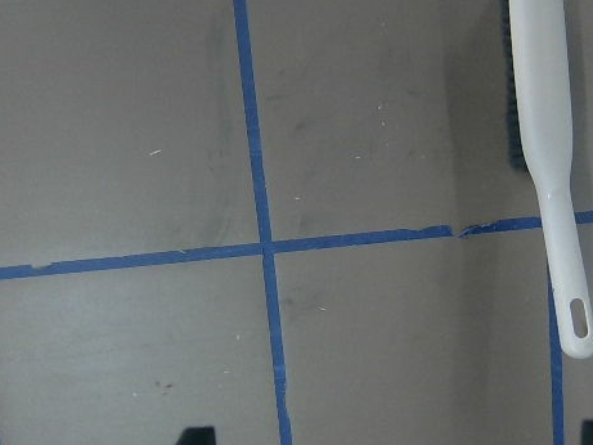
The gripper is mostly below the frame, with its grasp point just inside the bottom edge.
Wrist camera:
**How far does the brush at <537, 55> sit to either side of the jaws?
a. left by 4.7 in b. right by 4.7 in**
b. right by 4.7 in

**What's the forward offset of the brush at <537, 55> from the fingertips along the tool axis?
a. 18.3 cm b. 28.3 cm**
b. 28.3 cm

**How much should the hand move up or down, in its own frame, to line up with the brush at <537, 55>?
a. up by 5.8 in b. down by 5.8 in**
a. up by 5.8 in

